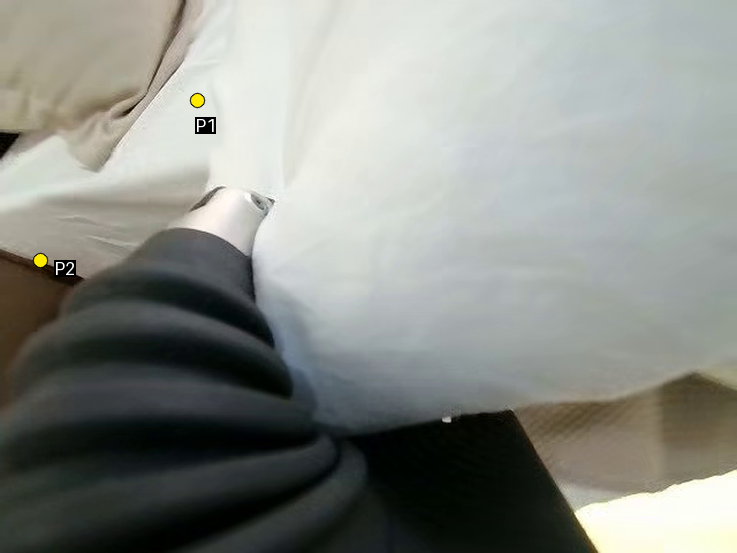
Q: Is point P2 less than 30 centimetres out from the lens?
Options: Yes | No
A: No
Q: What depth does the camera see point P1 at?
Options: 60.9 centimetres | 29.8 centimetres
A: 29.8 centimetres
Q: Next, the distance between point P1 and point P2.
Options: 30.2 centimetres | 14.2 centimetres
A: 30.2 centimetres
